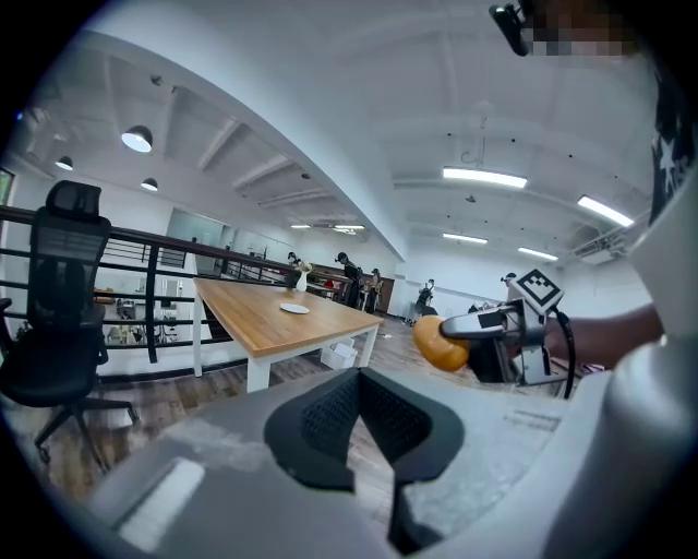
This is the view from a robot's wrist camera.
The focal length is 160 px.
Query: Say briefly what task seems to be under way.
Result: Picking up or moving a round orange object with a gripper
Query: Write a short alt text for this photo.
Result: Wrist camera view of a wooden table in a bright, open room
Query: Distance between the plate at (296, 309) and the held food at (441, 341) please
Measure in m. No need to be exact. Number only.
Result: 0.8
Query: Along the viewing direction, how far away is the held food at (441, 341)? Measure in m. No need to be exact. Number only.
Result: 0.2
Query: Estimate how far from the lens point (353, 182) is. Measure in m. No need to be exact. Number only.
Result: 2.3
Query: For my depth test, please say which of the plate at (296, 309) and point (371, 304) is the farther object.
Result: point (371, 304)
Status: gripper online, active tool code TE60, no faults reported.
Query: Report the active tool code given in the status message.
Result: The active tool code is TE60.
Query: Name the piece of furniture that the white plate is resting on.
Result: The wooden table
